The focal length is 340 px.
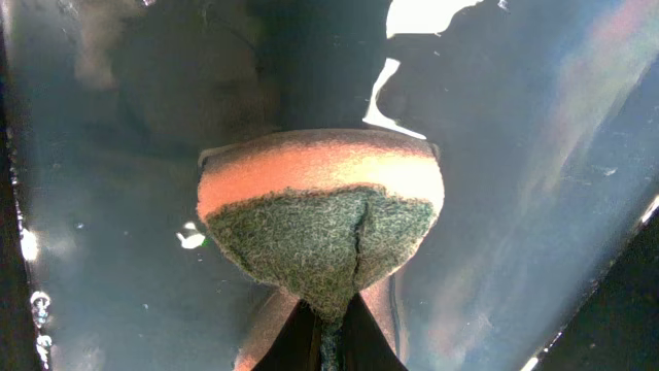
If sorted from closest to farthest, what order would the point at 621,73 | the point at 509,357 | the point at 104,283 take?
the point at 621,73 < the point at 104,283 < the point at 509,357

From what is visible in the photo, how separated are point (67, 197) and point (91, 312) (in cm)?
4.2

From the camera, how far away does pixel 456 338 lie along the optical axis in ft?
0.379

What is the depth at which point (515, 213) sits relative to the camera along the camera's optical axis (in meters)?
0.094

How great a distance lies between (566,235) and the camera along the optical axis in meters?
0.097

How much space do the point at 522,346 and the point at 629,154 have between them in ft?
0.242

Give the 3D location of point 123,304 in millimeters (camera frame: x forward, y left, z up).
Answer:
(105, 66, -37)

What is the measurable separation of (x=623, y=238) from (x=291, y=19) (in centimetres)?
11.2

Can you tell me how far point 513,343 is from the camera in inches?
4.63

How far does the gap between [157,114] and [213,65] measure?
0.062ft

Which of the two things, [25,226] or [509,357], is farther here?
[509,357]

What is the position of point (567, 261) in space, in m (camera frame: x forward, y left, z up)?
(0.102, -0.073, -0.023)

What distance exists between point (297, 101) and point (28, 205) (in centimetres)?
7.7

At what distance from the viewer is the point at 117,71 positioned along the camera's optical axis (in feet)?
0.245

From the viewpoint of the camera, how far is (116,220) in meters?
0.091

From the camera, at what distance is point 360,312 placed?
0.076m

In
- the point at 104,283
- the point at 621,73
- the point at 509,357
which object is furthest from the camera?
the point at 509,357

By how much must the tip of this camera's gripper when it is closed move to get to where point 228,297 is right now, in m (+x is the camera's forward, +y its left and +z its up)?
(0.009, 0.031, -0.001)

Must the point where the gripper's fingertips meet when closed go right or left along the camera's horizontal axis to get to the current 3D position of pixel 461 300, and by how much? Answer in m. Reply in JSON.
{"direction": "right", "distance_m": 0.043}

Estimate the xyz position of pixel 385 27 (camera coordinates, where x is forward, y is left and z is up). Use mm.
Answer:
(72, -12, 34)

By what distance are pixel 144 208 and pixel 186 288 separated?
0.095 ft

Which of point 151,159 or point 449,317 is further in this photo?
point 449,317

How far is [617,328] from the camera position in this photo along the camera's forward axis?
10.2 centimetres

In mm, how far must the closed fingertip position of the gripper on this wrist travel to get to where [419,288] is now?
30

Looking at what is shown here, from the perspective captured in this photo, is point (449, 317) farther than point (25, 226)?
Yes

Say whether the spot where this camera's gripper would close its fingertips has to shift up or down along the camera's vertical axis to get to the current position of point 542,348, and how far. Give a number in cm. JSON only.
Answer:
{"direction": "down", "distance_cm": 2.5}

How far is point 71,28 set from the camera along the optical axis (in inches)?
2.76
